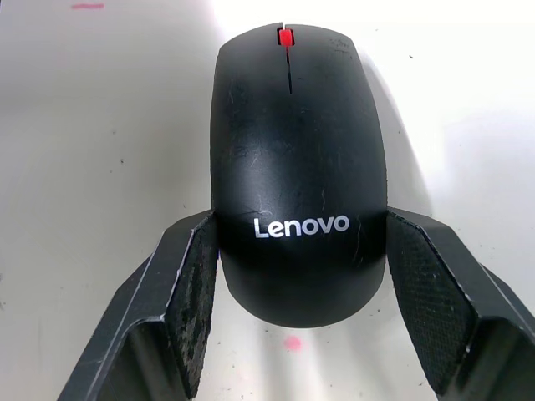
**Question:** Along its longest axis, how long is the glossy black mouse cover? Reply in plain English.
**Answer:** Probably 9.9 centimeters.

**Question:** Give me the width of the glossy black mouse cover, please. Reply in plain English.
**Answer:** That'd be about 5.3 centimeters.

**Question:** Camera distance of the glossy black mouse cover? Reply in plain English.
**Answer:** 8.9 centimeters.

